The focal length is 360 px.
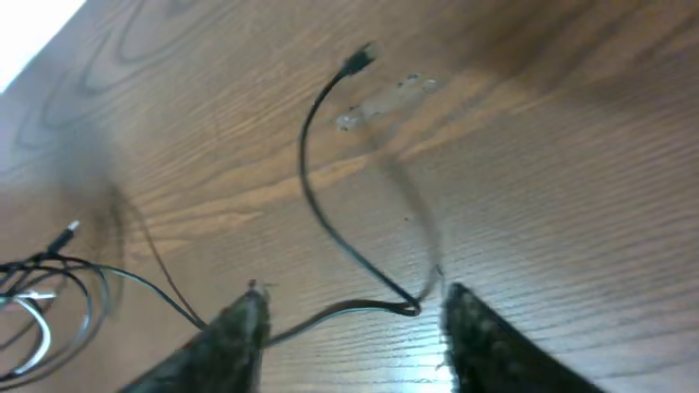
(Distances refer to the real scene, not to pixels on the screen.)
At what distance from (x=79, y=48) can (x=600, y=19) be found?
574 mm

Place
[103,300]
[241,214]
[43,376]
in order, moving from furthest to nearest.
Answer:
[43,376], [103,300], [241,214]

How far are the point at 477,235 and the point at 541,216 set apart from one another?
4.0 cm

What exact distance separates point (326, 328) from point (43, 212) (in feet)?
1.618

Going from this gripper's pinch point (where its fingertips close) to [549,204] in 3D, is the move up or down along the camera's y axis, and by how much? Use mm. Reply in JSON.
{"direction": "up", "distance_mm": 29}

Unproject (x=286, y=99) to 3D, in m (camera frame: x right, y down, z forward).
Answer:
(-0.052, -0.083, 0.310)

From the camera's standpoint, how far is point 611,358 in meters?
0.206

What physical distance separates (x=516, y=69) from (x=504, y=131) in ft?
0.132

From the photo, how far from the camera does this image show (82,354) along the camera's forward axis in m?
0.475

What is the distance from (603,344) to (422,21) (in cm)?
23.9

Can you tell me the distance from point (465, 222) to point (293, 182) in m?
0.147

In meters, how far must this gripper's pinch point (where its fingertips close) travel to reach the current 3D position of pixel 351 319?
0.201

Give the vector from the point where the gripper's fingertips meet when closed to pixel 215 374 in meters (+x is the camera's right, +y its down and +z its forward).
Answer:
(-0.024, -0.002, -0.030)

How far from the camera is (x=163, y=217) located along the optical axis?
0.390 m

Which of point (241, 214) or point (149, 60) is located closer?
point (241, 214)

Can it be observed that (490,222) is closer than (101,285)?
Yes

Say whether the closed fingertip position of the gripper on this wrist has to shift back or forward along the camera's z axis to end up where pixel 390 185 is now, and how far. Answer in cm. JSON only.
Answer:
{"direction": "forward", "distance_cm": 17.3}

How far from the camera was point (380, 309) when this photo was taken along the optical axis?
0.272 metres

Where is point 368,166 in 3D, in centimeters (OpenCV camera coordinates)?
(1.7, -2.2, 27.5)

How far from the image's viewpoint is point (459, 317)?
8.3cm

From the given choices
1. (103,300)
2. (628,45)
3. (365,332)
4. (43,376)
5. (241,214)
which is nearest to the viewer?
(628,45)

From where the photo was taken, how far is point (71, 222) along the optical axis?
0.482m

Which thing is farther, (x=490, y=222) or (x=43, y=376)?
(x=43, y=376)

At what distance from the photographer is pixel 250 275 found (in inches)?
13.11

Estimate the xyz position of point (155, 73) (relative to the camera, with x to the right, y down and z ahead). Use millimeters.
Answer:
(-213, -136, 394)

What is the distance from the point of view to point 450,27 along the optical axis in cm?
24.5

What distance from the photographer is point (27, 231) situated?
542 mm
